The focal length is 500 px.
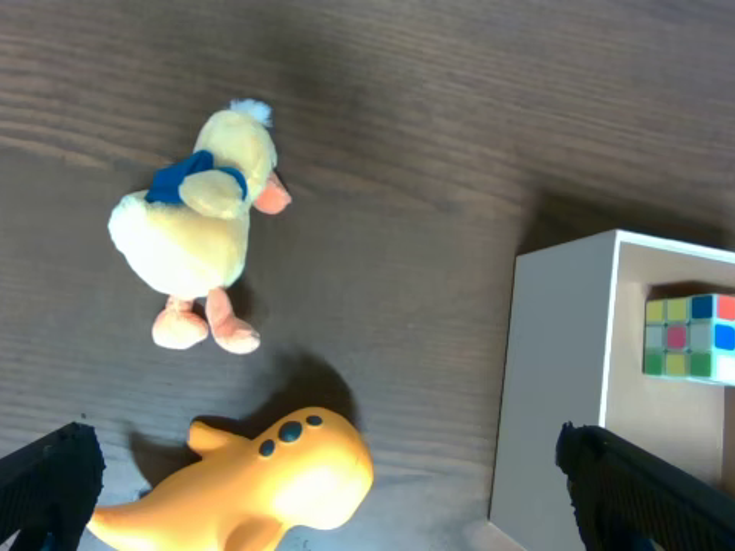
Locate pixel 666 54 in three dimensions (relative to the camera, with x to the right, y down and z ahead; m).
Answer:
(0.245, -0.182, 0.426)

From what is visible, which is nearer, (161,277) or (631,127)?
(161,277)

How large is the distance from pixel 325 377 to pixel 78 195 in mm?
196

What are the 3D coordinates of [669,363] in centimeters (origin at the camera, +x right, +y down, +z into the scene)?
(20.8, 6.1, 35.8)

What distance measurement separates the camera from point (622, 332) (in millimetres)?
383

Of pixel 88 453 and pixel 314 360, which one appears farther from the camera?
pixel 314 360

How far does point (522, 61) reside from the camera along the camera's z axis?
1.285ft

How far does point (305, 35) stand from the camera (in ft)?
1.148

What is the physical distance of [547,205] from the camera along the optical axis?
38.3 centimetres

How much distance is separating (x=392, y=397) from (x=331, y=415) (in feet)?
0.221

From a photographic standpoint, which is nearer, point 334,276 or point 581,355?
point 581,355

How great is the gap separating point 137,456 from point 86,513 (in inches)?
9.12

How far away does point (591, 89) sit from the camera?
0.404 meters

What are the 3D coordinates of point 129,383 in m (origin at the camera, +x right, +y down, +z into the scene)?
(-0.148, 0.067, 0.296)

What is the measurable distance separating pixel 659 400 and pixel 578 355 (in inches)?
6.12

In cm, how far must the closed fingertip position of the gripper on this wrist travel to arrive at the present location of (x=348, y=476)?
18.5

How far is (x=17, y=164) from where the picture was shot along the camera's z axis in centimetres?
29.3

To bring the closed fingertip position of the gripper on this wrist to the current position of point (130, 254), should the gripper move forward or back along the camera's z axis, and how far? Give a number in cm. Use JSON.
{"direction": "forward", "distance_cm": 16.1}

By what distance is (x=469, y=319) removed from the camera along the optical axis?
0.357 m

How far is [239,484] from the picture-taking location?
25.4cm

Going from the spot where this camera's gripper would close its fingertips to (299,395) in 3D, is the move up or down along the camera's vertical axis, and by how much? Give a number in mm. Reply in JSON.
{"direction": "down", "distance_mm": 44}

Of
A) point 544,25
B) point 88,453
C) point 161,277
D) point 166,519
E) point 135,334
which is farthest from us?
point 544,25

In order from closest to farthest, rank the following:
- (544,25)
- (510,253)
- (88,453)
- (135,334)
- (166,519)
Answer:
(88,453) < (166,519) < (135,334) < (510,253) < (544,25)

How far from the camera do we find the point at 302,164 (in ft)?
1.113

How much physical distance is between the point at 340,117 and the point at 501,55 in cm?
13.8

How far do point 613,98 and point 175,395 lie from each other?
0.395m

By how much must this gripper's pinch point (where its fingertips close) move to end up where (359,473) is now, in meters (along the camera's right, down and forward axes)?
(0.004, 0.073, 0.174)
